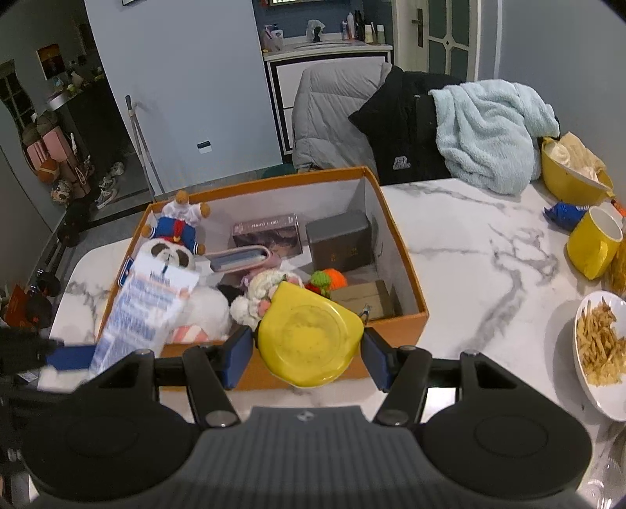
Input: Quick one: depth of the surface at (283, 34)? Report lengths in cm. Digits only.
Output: 170.6
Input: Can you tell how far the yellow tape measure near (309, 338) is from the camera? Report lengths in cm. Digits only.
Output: 11.9
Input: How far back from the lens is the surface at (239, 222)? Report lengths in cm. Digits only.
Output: 40.3
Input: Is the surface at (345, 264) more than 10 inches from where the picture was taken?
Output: Yes
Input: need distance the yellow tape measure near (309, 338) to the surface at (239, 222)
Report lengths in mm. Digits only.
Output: 312
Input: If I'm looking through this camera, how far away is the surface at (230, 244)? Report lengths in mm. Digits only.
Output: 426
